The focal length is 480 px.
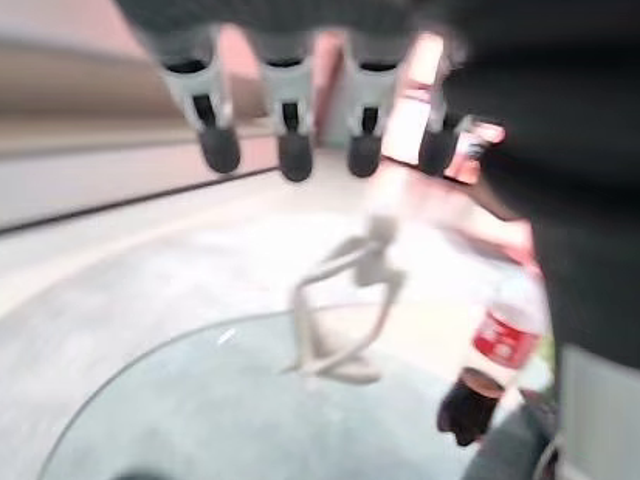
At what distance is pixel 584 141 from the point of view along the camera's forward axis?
48 millimetres

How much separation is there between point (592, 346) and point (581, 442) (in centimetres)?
2.9

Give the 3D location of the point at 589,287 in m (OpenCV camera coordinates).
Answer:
(0.029, 0.005, 0.051)

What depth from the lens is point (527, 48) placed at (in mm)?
50

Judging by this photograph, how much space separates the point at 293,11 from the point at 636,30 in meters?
0.054

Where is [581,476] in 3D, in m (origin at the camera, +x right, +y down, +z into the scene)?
(0.042, 0.038, 0.074)

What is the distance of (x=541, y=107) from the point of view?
0.171 feet

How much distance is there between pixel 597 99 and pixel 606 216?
0.036 feet

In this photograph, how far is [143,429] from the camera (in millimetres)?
406

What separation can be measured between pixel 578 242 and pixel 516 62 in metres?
0.020

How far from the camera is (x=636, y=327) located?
0.159ft

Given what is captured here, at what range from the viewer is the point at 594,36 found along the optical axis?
0.044 meters

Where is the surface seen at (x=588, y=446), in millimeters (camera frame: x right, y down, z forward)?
(41, 32, 72)

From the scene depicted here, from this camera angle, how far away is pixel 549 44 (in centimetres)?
4.8

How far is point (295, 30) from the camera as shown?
88 mm

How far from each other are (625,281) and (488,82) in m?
0.027

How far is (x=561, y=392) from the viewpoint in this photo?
0.247ft
